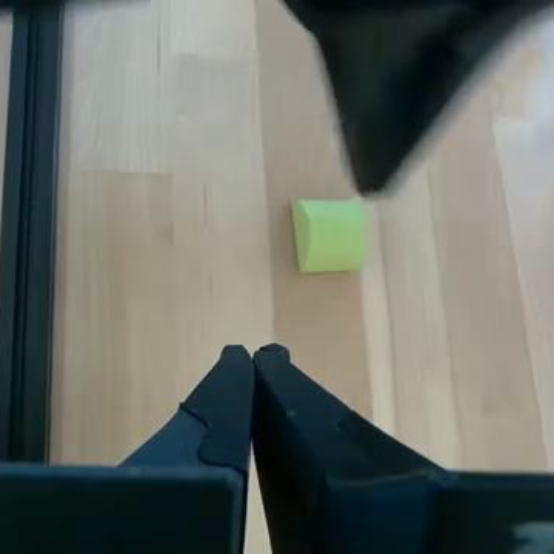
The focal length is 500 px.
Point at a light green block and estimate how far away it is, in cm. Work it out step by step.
Location: (328, 220)
Edge pixels: (328, 201), (330, 272)
Size in the image = sqrt((330 - 328)**2 + (272 - 201)**2) = 71 px
True size ~ 3.4 cm
Depth = focal length * true size / size in the image = 500 * 3.4 / 71 = 23.9 cm
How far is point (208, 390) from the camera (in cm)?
8.1
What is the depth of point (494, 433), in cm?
24.6
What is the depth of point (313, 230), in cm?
23.7
